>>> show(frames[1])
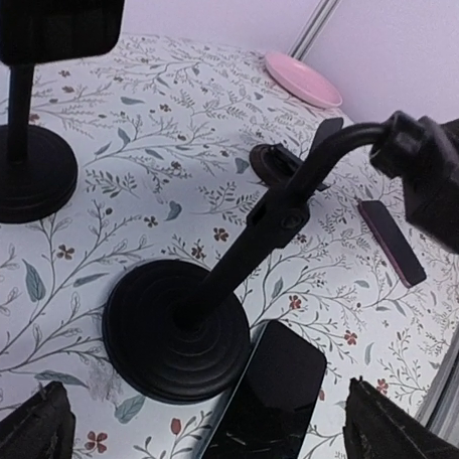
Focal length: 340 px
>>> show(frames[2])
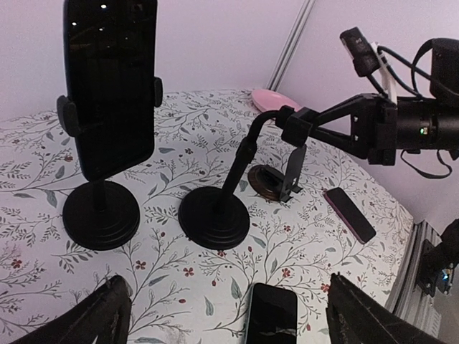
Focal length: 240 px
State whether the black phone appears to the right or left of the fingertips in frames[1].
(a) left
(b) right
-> a
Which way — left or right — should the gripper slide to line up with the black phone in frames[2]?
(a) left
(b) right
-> a
